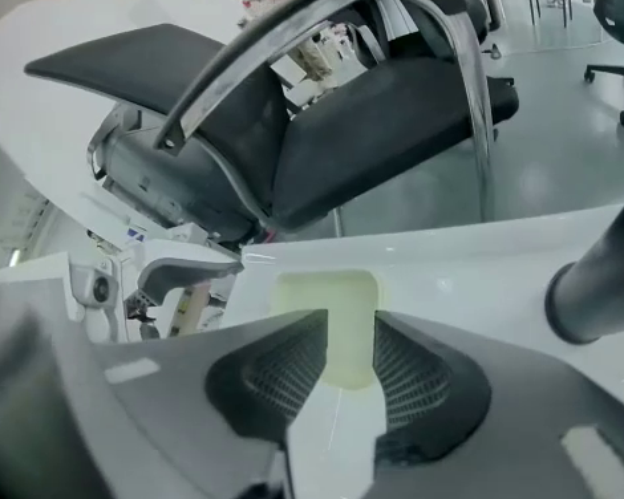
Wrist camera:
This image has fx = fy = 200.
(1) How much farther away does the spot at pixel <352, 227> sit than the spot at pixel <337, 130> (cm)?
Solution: About 46.0 cm.
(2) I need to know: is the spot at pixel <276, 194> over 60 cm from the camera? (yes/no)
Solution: No.
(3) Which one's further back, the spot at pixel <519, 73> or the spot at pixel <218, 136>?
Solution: The spot at pixel <519, 73>.
